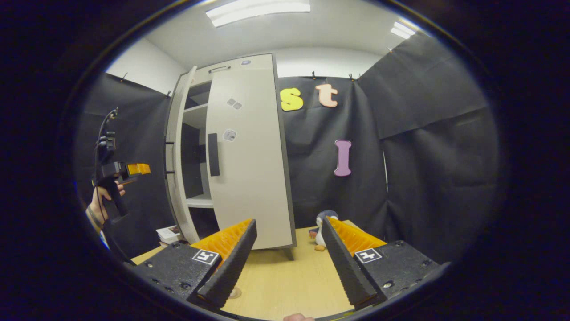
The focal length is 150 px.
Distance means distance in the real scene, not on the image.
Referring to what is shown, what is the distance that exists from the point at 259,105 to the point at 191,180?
0.562 meters

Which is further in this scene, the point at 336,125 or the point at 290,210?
the point at 336,125

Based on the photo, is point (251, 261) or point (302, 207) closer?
point (251, 261)

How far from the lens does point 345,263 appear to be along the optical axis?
6.7 cm

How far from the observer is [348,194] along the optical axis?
971mm

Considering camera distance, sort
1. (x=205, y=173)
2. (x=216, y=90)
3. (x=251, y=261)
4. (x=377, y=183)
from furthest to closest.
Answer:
(x=377, y=183), (x=205, y=173), (x=251, y=261), (x=216, y=90)

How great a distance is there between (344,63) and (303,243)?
1.791 m

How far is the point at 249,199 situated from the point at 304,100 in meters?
0.946

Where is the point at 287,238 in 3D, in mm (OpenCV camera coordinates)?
(9, 322, 472)

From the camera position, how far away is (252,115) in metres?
0.463

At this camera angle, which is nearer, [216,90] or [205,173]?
[216,90]

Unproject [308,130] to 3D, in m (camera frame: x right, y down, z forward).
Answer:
(0.168, -0.275, 0.996)

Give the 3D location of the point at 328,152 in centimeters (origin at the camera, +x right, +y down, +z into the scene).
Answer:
(30.6, -9.4, 98.3)

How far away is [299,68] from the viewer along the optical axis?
105.4 cm

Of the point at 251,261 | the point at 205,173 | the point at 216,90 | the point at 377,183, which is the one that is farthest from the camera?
the point at 377,183

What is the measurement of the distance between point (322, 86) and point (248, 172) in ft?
3.442

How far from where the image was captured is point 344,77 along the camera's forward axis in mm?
1006

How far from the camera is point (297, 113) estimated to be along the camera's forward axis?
1011mm

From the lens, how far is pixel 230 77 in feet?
1.473

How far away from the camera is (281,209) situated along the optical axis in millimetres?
470

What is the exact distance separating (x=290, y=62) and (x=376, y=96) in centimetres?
89.2

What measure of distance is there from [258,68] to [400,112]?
883 millimetres

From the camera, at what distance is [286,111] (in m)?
1.015
